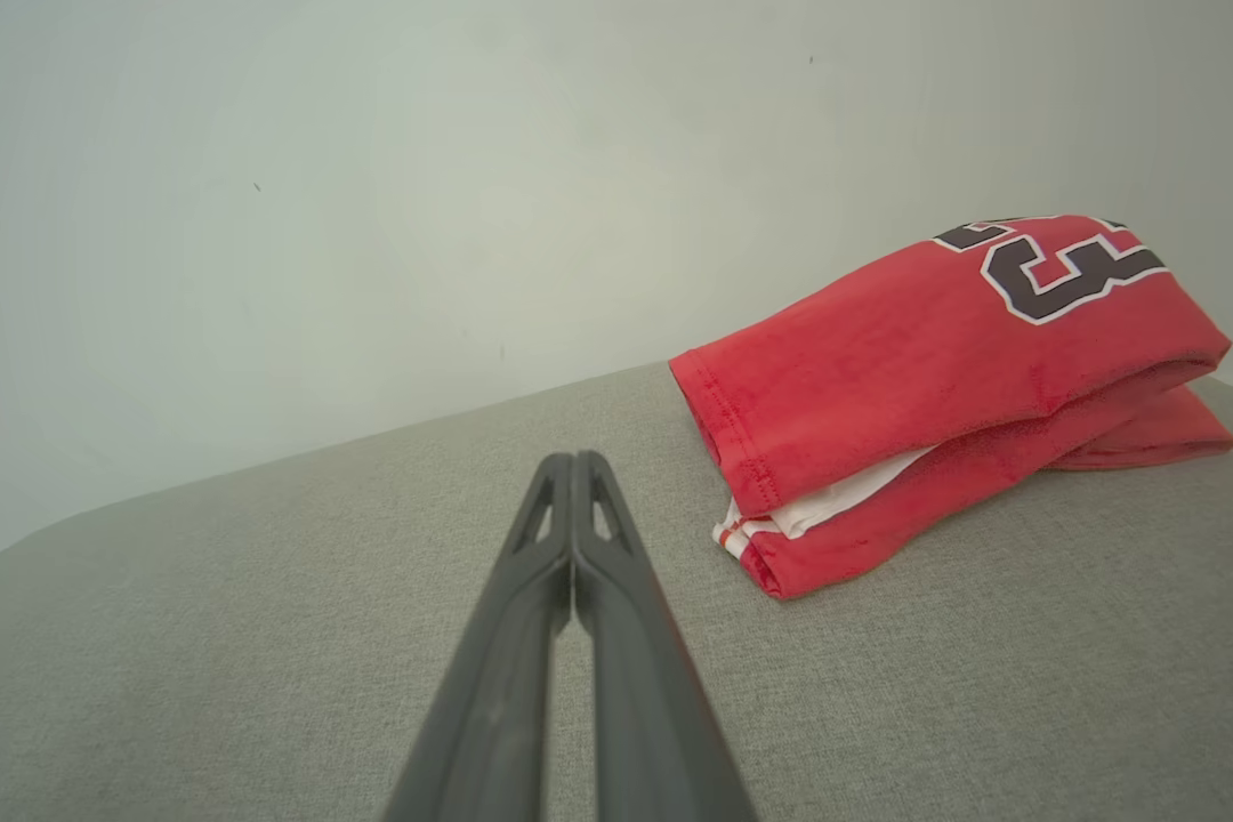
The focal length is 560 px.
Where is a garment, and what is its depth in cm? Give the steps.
Location: (937, 376)
Endpoints: (718, 465), (1196, 303)
Size in the image = sqrt((1196 - 718)^2 + (465 - 303)^2) = 505 px
True size ≈ 20.5 cm
Depth = focal length * true size / size in the image = 560 * 20.5 / 505 = 22.7 cm
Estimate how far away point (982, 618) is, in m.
0.207
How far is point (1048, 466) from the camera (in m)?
0.256
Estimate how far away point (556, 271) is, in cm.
61.8
